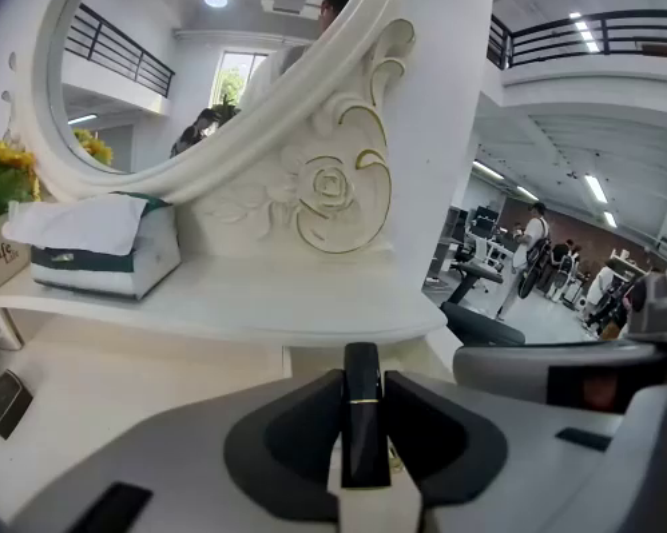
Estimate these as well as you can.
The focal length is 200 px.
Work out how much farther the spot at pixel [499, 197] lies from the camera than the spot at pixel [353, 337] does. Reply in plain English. That's about 352.9 cm.
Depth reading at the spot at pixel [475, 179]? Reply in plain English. Depth: 349.2 cm.
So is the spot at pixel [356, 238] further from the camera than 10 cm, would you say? yes
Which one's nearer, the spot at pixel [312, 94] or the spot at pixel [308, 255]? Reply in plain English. Going with the spot at pixel [312, 94].
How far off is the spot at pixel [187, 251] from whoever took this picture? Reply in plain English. About 22.0 cm from the camera.
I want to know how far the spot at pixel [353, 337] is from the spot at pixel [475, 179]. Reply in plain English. It comes to 485.7 cm.
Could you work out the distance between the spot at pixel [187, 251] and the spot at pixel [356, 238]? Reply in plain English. Looks like 20.7 cm.
